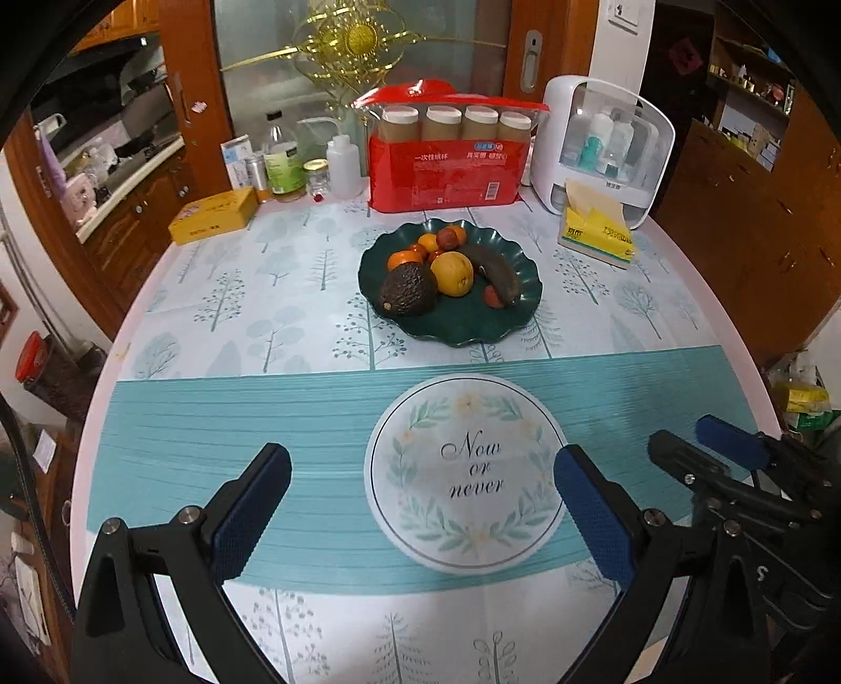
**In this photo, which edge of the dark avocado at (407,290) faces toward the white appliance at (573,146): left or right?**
right

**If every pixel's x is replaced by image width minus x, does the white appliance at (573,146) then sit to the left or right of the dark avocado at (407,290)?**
left

